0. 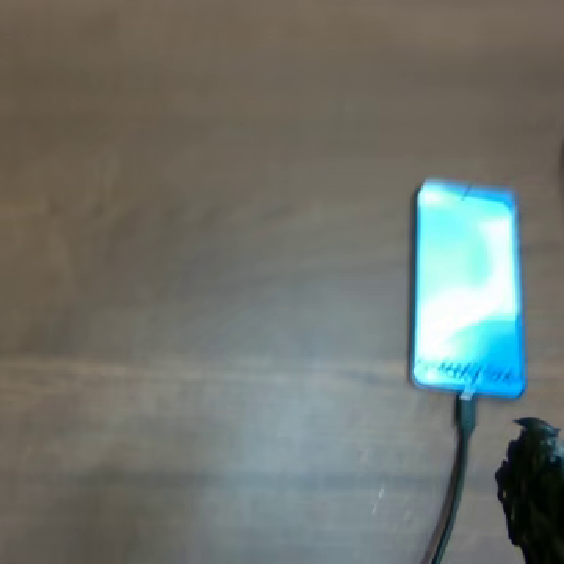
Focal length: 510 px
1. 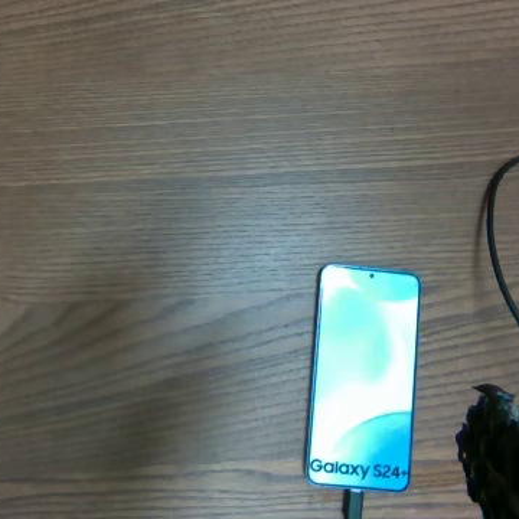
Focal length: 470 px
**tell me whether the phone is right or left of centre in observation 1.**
Right.

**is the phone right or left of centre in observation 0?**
Right.

